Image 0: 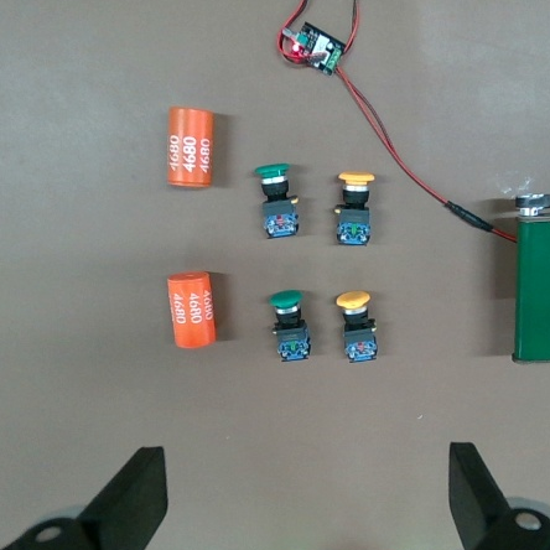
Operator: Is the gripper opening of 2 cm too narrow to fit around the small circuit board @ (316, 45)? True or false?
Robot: True.
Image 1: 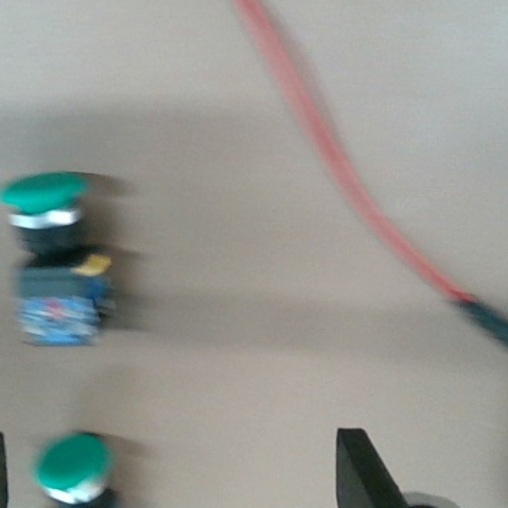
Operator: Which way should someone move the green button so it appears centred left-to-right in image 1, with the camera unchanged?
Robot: Right.
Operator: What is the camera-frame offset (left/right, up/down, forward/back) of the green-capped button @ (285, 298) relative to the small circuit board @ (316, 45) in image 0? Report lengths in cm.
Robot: Left: 3.8 cm / down: 26.6 cm / forward: 5.0 cm.
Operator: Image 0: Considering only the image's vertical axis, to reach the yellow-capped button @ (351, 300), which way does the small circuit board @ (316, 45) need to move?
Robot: Down.
